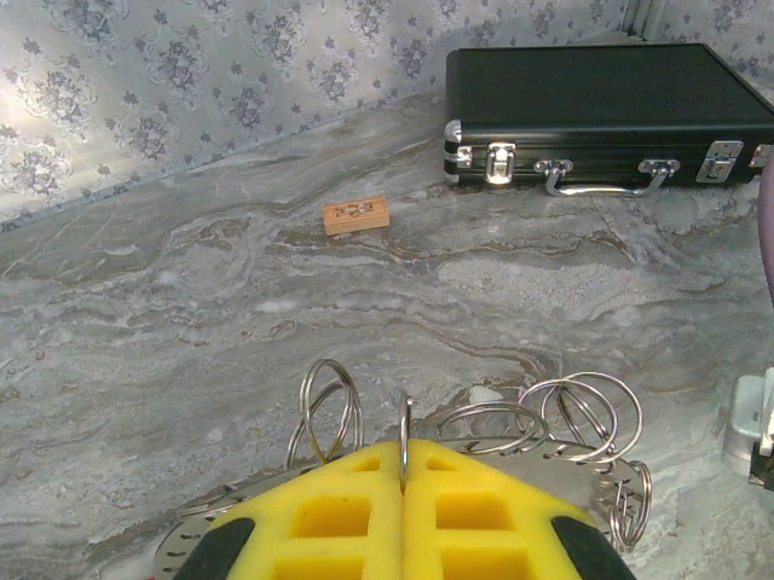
Using the camera on the wrist, should the hand be nudged up or down to point right at the black latched case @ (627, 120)?
Options: up | down

up

how much left or right till im lined up with the black latched case
Options: 20 cm to the right | 20 cm to the left

20 cm to the right

How far across, left or right, is the small wooden block from the jaws?
Options: 3 cm to the left | 3 cm to the right

3 cm to the left

